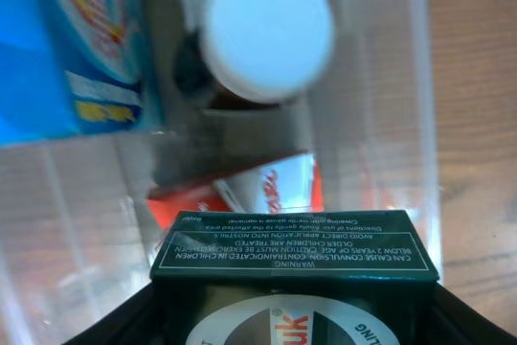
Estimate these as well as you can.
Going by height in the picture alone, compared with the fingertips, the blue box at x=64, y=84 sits higher.
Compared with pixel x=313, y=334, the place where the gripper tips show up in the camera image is higher.
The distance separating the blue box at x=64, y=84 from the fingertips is 3.0 in.
